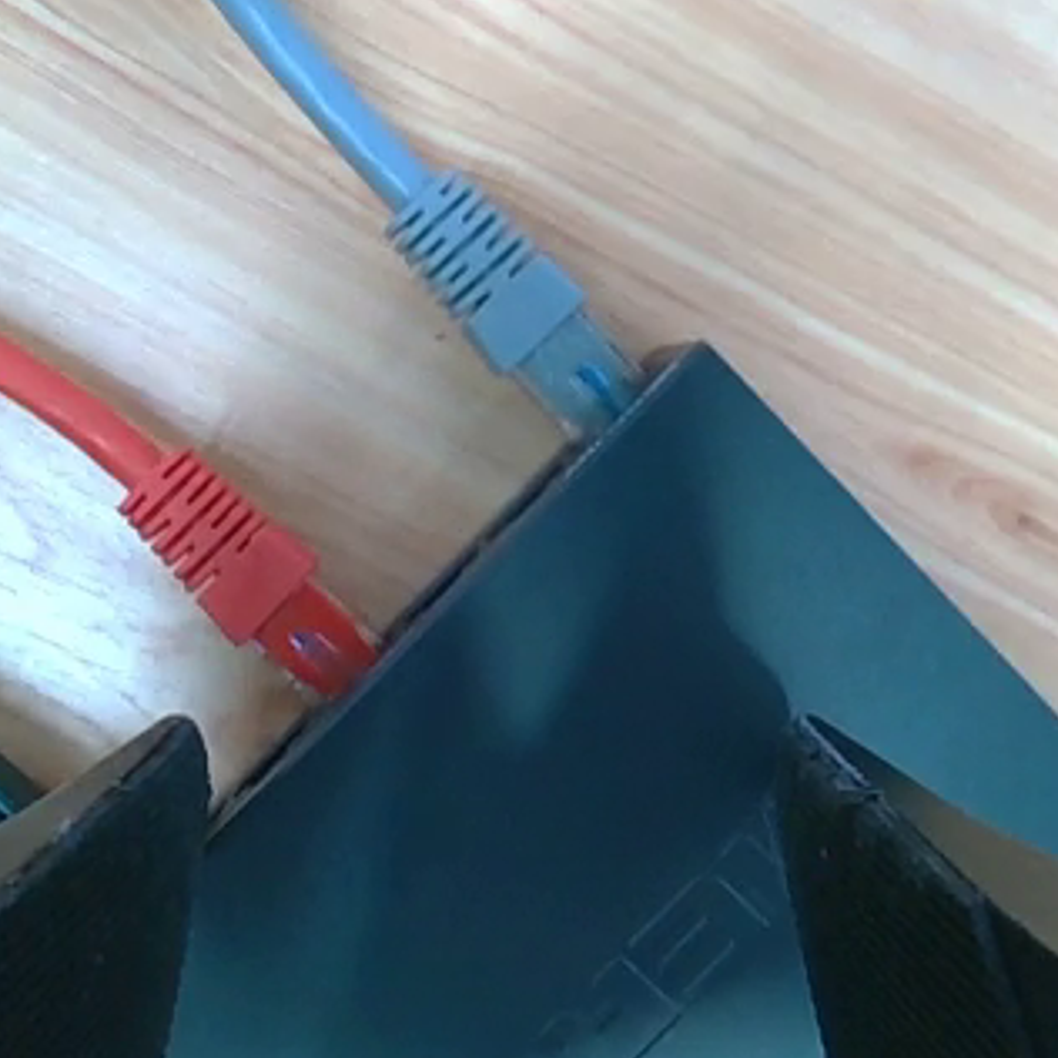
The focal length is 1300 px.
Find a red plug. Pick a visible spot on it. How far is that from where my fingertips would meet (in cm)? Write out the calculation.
Where the fingertips would meet: at (491, 757), depth ~ 14.9 cm
Red plug: at (242, 567), depth ~ 15.3 cm
Forward = object depth - fingertip depth = 15.3 - 14.9 = 0.4 cm
Right of the fingertips ~ -2.9 cm
Down from the fingertips ~ -2.2 cm
Total distance = sqrt(forward**2 + right**2 + down**2) = sqrt(0.4**2 + (-2.9)**2 + (-2.2)**2) = 3.7 cm
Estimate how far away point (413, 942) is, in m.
0.150
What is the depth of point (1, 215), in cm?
15.7
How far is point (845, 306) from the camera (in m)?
0.169
